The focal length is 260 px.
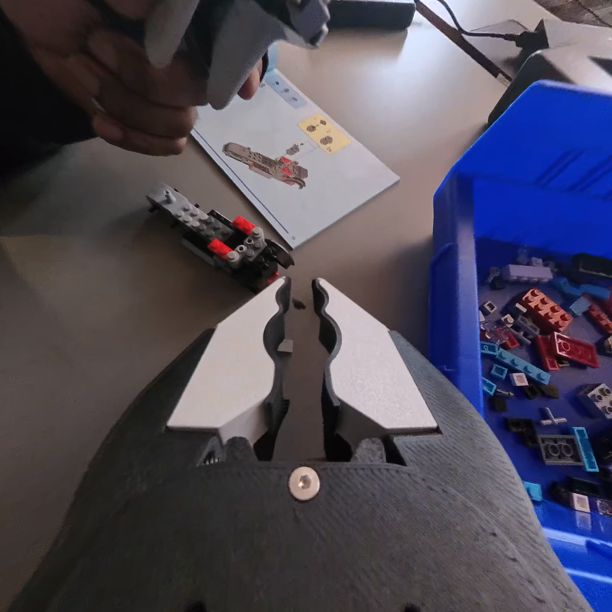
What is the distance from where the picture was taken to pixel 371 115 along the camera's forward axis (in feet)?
0.88

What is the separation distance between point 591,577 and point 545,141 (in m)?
0.20

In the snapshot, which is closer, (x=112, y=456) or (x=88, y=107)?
(x=112, y=456)

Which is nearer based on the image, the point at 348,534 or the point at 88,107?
the point at 348,534

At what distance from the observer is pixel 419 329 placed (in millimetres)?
190

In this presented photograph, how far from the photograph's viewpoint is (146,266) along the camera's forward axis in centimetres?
19.7

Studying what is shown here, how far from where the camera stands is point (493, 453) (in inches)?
2.38

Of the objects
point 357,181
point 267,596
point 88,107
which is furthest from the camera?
point 357,181

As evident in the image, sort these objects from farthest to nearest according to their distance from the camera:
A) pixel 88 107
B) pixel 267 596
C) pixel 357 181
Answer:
pixel 357 181 > pixel 88 107 > pixel 267 596

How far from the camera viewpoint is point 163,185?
202mm

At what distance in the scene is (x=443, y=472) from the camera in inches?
2.24

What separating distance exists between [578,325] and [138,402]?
27.6cm

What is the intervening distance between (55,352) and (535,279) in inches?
13.58

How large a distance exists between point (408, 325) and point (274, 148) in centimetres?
20.2

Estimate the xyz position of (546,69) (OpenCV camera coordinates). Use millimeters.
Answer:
(200, -197, 216)

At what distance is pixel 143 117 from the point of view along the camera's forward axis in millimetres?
151

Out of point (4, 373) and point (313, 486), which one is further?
point (4, 373)

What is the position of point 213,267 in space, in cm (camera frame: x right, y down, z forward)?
(-7.1, -3.0, 19.9)

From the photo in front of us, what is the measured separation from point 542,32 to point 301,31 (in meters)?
0.41

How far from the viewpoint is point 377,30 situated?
32.6cm

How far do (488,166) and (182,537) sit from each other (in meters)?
0.23

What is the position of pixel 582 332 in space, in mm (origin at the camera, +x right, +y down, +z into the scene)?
(203, 19, 191)

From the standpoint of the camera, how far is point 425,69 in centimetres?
30.3
